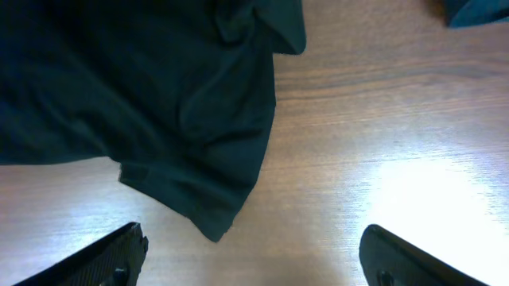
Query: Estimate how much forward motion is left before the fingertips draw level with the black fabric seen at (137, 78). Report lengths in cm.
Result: Estimated 21.6 cm.
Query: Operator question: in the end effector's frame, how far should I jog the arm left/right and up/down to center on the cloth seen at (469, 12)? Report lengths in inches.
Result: The gripper should go 7.1 in right and 3.2 in up.
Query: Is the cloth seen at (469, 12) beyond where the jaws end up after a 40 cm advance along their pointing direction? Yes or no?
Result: no
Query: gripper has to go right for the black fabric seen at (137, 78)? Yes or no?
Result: no
